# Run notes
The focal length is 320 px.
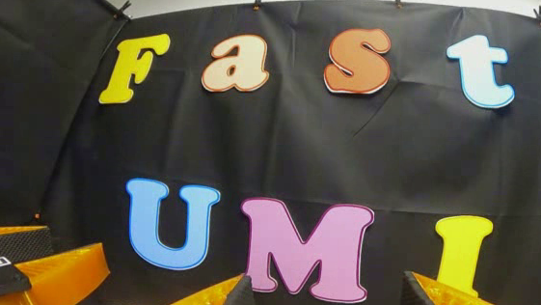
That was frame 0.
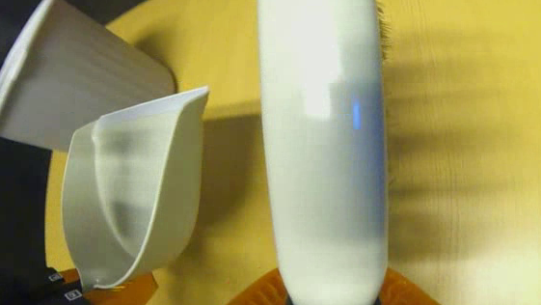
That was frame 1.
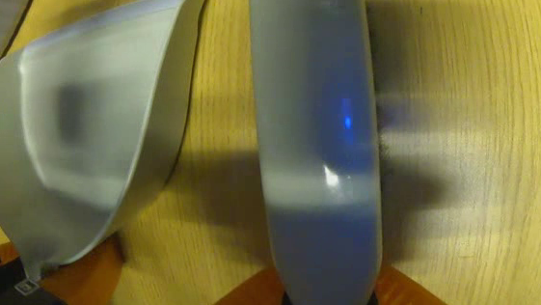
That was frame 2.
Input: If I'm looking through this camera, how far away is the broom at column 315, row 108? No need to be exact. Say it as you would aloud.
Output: Seventy-eight millimetres.
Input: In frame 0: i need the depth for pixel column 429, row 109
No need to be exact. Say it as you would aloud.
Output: Five hundred forty-one millimetres.
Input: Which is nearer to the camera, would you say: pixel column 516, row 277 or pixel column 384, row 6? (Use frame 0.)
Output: Pixel column 516, row 277.
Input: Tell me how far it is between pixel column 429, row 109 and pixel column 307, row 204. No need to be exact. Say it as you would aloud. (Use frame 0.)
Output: Three hundred eight millimetres.
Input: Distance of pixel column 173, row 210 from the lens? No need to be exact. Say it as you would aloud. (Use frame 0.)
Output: Six hundred forty-nine millimetres.
